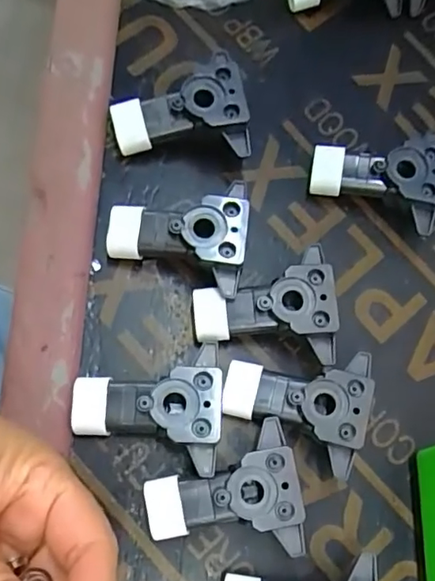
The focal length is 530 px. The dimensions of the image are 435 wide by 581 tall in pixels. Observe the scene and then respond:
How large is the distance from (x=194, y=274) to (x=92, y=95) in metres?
0.10

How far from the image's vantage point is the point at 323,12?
33.5 centimetres

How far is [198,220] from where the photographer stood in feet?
0.82

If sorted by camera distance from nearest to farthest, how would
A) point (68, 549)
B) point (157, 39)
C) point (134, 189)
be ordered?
point (68, 549)
point (134, 189)
point (157, 39)

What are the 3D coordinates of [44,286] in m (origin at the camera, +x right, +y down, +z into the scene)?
(-0.079, 0.000, 0.246)

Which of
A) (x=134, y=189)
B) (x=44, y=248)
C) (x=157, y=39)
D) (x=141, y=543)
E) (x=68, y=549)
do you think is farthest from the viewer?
(x=157, y=39)

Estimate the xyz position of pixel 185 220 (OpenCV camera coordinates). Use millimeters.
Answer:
(-15, -30, 250)

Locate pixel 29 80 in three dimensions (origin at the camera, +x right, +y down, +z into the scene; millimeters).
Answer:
(-380, -414, 1160)

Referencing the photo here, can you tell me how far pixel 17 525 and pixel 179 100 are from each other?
0.21 m

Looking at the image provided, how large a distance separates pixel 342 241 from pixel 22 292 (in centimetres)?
16.2

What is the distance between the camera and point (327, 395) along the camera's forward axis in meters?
0.23

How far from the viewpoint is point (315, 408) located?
0.742ft

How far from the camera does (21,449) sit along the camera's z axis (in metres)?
0.18

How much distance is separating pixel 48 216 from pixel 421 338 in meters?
0.20

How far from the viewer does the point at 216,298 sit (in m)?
0.25

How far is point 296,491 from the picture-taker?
20.9cm

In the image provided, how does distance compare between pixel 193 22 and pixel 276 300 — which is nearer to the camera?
pixel 276 300

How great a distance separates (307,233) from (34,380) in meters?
0.15

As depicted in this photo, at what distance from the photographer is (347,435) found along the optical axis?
0.730ft

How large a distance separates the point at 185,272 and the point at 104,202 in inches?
2.06

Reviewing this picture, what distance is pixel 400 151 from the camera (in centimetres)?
27.8

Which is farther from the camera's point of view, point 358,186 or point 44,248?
point 358,186

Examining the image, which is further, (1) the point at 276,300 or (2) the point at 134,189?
(2) the point at 134,189
